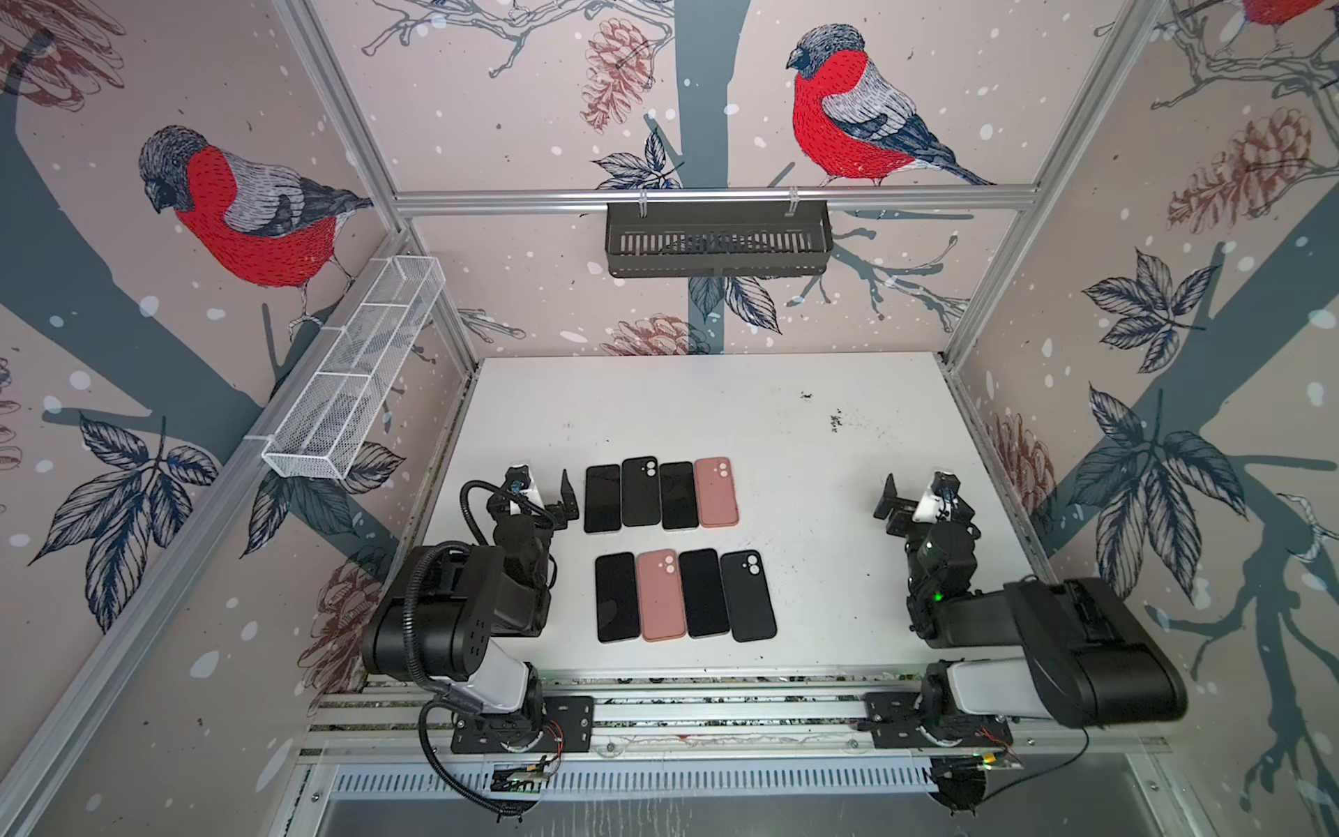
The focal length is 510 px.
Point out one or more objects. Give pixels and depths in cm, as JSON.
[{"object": "black phone case", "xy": [748, 600], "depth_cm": 86.3}]
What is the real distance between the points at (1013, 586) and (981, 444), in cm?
71.5
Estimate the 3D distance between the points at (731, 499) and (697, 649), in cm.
27.8
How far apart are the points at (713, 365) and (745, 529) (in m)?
0.452
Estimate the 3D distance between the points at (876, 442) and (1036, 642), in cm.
64.8
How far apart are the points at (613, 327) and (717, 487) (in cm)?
48.4
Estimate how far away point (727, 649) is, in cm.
82.9
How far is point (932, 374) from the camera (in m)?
1.242
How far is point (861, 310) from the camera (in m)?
1.206
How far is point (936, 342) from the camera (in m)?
1.258
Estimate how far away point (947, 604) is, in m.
0.659
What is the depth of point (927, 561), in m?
0.705
